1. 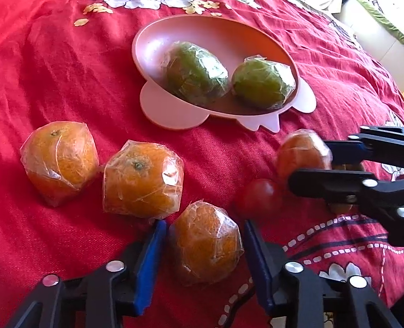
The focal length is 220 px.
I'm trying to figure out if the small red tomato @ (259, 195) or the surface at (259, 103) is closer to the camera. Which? the small red tomato @ (259, 195)
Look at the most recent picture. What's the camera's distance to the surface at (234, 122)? 6 in
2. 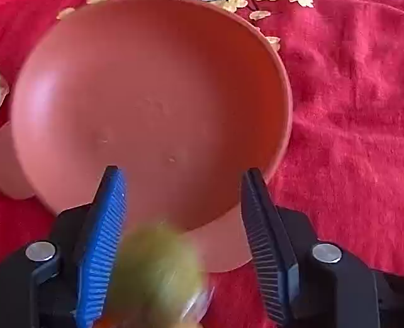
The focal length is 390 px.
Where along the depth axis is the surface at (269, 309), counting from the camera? 3 in
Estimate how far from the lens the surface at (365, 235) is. 6 in
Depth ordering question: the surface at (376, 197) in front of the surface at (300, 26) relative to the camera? yes
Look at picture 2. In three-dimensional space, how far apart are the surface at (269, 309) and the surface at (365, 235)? 4 in
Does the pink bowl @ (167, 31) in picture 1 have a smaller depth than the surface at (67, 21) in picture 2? yes
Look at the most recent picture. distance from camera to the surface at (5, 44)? 11 in
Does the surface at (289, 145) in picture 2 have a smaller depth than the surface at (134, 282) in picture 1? no
